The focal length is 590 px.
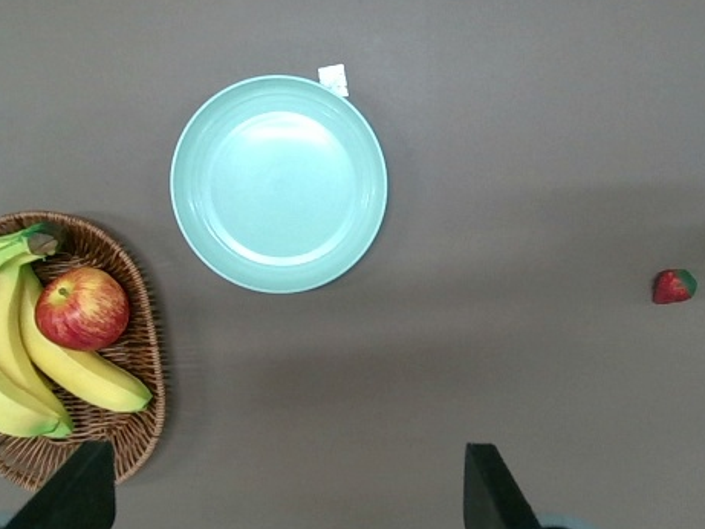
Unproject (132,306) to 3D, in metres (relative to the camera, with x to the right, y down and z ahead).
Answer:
(-0.209, 0.040, 0.556)

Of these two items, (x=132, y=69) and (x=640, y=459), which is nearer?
(x=132, y=69)

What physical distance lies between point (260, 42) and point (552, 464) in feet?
1.627

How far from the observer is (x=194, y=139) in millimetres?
533

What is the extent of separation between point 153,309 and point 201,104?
0.204 metres

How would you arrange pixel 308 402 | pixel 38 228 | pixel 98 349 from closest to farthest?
pixel 38 228 < pixel 98 349 < pixel 308 402

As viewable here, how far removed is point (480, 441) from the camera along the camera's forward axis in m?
0.597

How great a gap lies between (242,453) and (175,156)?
0.986 feet

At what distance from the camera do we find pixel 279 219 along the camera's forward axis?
556 mm

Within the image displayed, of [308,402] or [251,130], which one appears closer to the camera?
[251,130]

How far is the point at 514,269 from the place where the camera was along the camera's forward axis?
1.871 ft

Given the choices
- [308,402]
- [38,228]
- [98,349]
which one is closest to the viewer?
[38,228]

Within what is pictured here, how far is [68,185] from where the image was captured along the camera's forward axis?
55.8 centimetres

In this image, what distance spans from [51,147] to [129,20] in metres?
0.143

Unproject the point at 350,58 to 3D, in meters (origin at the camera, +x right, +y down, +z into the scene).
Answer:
(-0.002, -0.190, 0.538)

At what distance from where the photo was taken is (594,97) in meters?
0.544

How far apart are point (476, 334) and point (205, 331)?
0.863ft

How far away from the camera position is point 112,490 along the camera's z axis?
15.1 cm

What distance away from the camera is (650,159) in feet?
1.816

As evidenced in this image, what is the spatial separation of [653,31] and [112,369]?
589 mm

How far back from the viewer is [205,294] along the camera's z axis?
575 millimetres

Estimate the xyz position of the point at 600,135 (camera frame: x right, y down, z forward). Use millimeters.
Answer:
(229, -120, 550)

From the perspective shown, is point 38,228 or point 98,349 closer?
point 38,228
